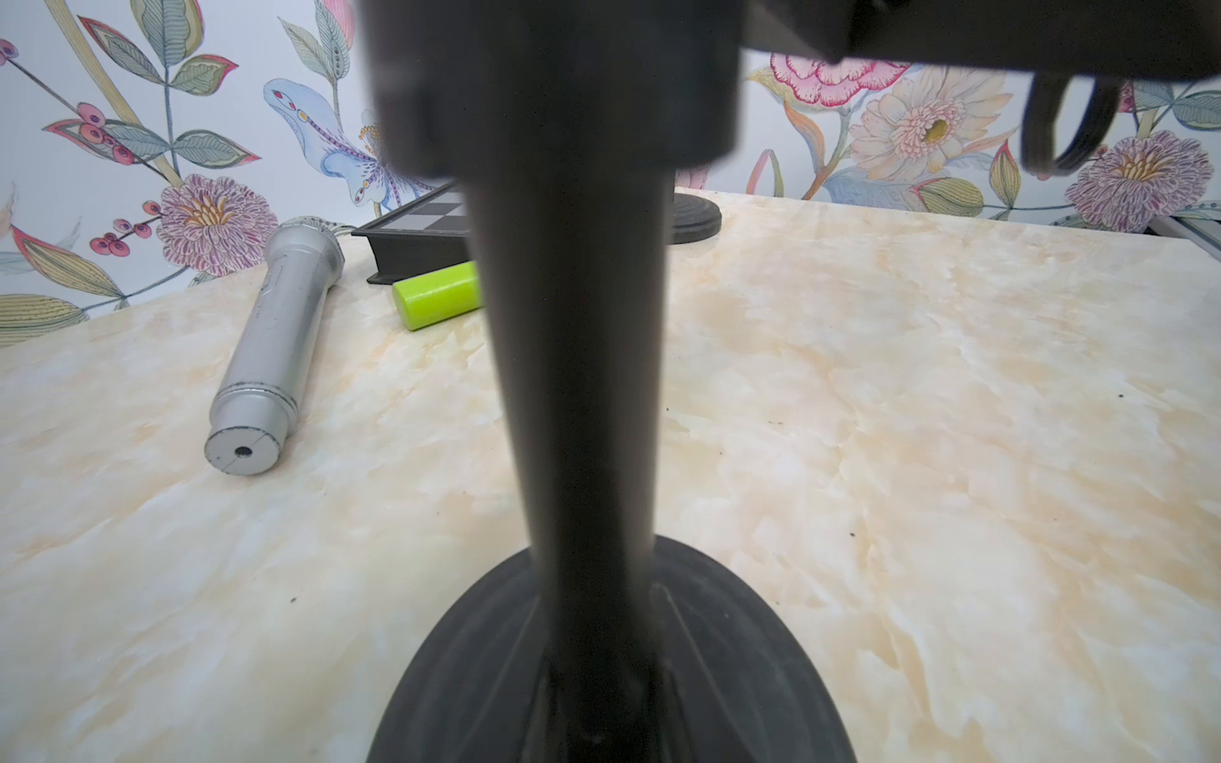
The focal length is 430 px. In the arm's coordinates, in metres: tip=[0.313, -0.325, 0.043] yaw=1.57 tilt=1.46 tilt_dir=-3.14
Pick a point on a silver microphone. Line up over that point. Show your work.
Silver microphone: at (256, 404)
Spot straight below the gripper: (609, 704)
Gap right in the picture: about -0.153 m
Gap up in the picture: about 0.097 m
Picture right, in the arm's axes = (cos(yaw), sin(yaw)) = (cos(1.57), sin(1.57)) = (0.001, 1.000)
Picture up, in the arm's axes = (-sin(yaw), cos(yaw)) = (-1.000, 0.001)
Move = gap right * picture right + gap up * picture up = -0.153 * (0.001, 1.000) + 0.097 * (-1.000, 0.001) = (-0.097, -0.153) m
Goal = tip + move = (0.313, -0.325) + (-0.097, -0.153) = (0.216, -0.478) m
Distance to move = sqrt((-0.097)^2 + (-0.153)^2) = 0.181 m
Lined up to begin with (within 0.02 m)? 0.181 >= 0.02, so no
